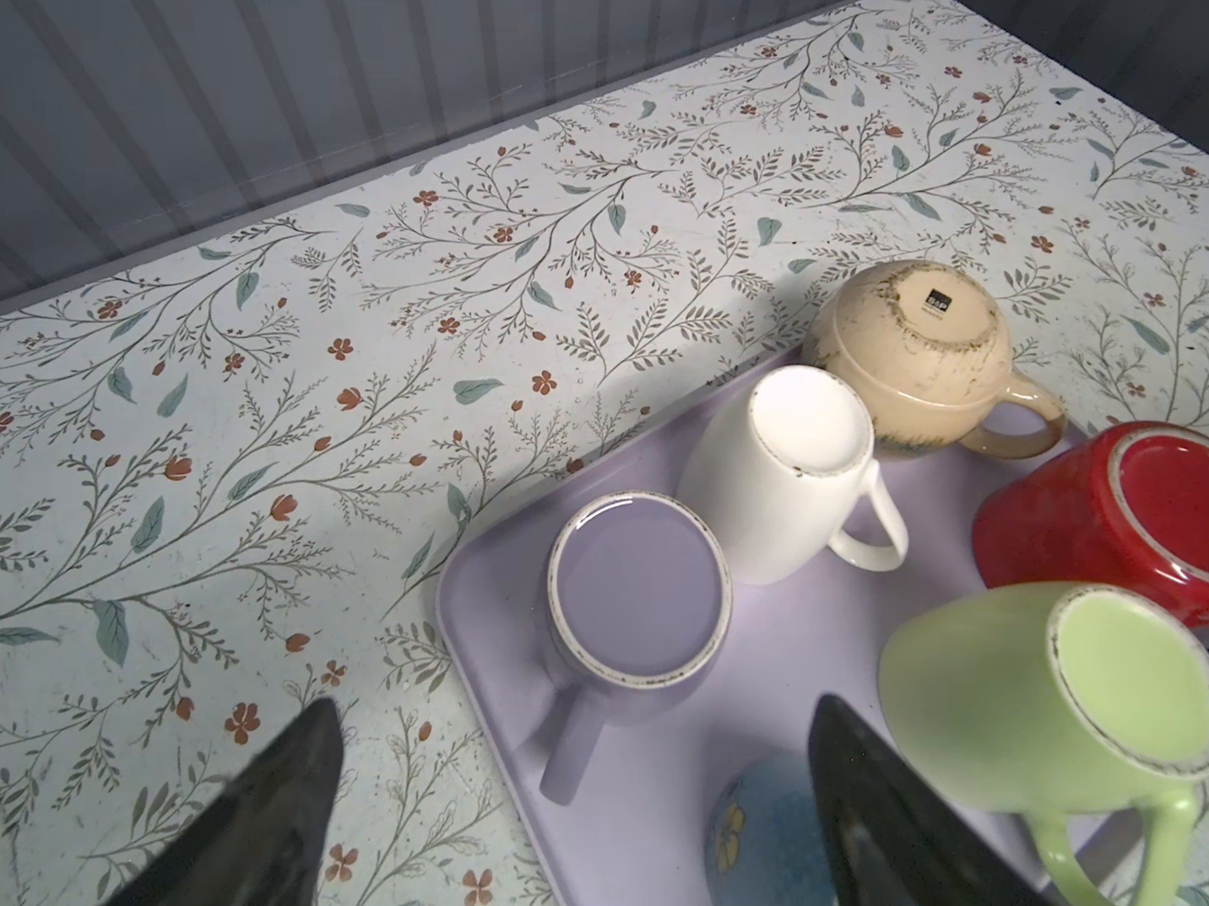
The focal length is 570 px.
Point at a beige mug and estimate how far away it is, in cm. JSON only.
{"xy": [907, 335], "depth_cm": 28.4}
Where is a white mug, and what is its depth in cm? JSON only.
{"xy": [777, 476], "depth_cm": 23.7}
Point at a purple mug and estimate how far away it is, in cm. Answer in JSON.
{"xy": [637, 574], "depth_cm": 23.0}
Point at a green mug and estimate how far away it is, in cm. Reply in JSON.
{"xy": [1054, 693], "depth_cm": 19.5}
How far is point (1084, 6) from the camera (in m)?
0.559
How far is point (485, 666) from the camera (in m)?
0.292
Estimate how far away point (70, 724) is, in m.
0.281
